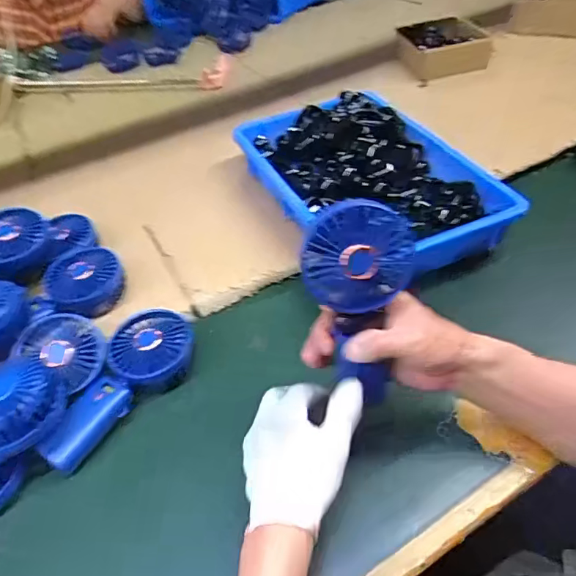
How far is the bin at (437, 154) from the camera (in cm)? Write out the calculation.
Edges: (233, 128), (505, 233)
True size ≈ 39.9 cm
Size in pixels = √((505 - 233)² + (233 - 128)²) = 292 px
Focal length ≈ 490 px
Distance from the camera = focal length · true size / size in pixels = 490 · 39.9 / 292 = 67.0 cm
